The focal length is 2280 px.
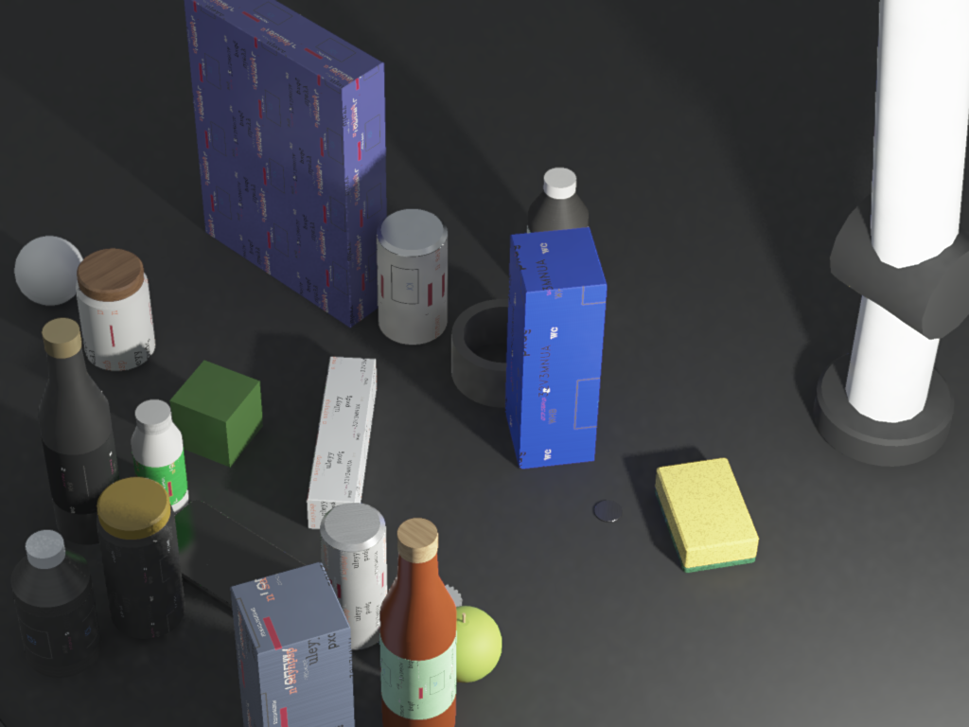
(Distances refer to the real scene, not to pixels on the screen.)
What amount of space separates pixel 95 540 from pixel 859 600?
66.8 centimetres

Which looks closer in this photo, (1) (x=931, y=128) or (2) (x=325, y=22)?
(1) (x=931, y=128)

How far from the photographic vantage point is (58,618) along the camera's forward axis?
184.1cm

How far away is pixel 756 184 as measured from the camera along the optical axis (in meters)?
2.363

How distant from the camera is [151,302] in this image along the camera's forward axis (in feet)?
7.285

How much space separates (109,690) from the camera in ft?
6.184

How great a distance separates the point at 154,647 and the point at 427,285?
43.8 cm

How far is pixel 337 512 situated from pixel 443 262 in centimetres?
36.0

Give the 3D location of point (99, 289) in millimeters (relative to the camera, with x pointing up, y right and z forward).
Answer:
(68, -351, 2079)

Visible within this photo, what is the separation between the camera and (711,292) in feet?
7.359

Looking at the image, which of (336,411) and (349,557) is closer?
(349,557)

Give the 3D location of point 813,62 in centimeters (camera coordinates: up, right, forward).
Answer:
(33.2, 36.3, 251.3)

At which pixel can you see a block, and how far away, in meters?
[218, 413], 2.033 meters

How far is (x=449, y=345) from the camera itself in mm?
2184

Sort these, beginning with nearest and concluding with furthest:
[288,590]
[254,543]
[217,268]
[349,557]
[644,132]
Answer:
[288,590]
[349,557]
[254,543]
[217,268]
[644,132]

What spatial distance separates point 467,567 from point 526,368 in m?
0.181

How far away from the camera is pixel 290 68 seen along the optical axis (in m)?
2.035

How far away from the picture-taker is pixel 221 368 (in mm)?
2073
